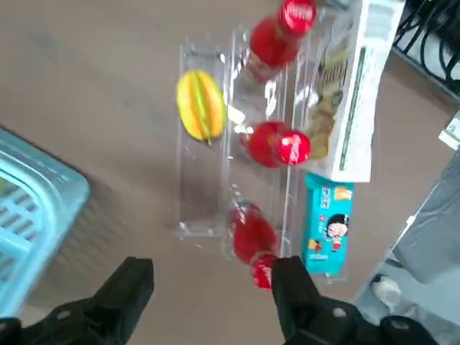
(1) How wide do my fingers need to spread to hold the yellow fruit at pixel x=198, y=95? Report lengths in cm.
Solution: About 6.8 cm.
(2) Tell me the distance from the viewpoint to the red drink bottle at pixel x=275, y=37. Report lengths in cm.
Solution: Roughly 24.0 cm.
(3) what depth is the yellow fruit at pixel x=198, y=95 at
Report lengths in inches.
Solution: The depth is 15.6 in.
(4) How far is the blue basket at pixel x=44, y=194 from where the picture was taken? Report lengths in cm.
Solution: Estimated at 28.8 cm.
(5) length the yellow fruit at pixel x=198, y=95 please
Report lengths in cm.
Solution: Estimated 10.9 cm.
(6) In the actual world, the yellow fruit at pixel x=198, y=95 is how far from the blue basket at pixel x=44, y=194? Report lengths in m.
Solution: About 0.228 m, straight-line.
